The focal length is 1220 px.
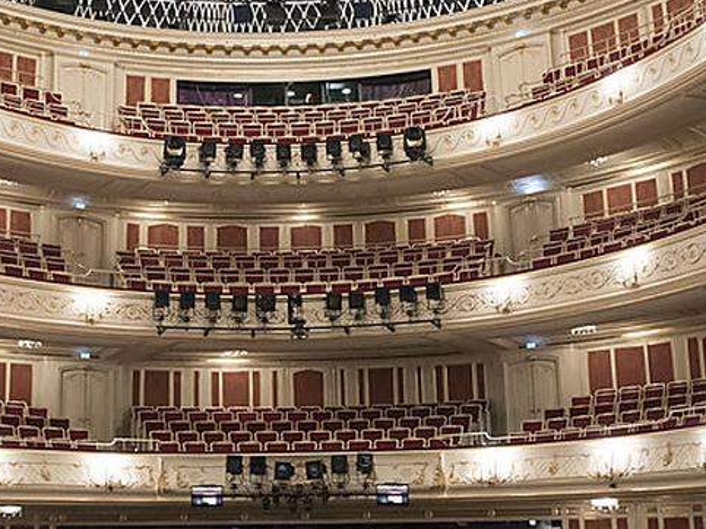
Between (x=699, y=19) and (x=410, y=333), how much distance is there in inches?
345

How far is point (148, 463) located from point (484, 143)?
9.96 meters

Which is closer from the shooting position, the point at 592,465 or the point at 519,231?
the point at 592,465

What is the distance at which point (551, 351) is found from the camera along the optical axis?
27.7m

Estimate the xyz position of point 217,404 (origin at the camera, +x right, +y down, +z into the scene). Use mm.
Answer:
(-3194, 3251, 28740)

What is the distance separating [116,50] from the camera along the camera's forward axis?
97.9 feet

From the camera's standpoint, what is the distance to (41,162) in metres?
26.1

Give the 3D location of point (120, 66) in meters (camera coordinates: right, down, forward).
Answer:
(-5.79, -4.93, 29.97)

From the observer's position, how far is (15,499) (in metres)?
22.7

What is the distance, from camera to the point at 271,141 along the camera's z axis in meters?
29.1

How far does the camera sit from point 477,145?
89.0 ft

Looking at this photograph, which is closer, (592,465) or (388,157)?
(592,465)

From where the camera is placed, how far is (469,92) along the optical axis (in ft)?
97.7

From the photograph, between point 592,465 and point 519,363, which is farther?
point 519,363

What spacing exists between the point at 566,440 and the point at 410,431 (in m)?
4.50

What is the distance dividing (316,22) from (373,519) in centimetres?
1279

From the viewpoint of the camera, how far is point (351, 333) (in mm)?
26998

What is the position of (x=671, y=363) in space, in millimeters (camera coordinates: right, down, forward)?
(6621, 2029, 26239)

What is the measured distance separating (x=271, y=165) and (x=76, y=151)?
14.9 feet

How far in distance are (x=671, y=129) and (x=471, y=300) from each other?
17.6ft

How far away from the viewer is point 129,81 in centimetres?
3008
